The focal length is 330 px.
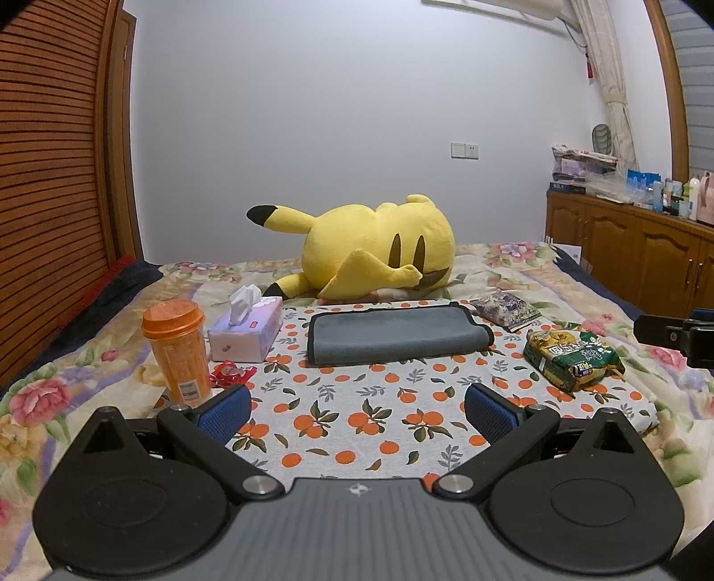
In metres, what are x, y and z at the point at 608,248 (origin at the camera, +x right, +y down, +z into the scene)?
(1.278, -0.312, 1.331)

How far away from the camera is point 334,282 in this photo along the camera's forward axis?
75.0 centimetres

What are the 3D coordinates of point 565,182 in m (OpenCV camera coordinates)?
(1.262, -0.775, 1.644)

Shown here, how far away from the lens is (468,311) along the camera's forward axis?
2.091 ft

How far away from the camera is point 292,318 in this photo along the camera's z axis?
0.671 meters

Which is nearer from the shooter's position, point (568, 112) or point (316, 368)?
point (316, 368)

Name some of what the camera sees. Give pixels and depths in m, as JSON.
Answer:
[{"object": "orange-print cloth", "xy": [357, 425], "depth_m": 0.376}, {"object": "purple packet", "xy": [504, 309], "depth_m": 0.617}, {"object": "tissue box", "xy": [246, 333], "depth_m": 0.493}, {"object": "red wrapper", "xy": [230, 373], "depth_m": 0.455}, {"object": "orange cup", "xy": [179, 349], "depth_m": 0.349}, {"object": "green snack bag", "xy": [571, 355], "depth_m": 0.415}]

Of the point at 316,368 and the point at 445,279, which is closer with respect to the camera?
the point at 316,368

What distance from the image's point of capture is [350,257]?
0.703m

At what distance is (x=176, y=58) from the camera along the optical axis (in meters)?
1.336

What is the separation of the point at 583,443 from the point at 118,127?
220.5cm

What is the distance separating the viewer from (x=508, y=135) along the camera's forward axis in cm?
168.5

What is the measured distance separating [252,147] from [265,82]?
1.319ft

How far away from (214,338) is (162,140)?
1752mm

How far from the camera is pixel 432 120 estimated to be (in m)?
1.647

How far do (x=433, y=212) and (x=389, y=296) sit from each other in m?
0.246

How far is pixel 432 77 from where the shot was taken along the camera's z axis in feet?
5.059
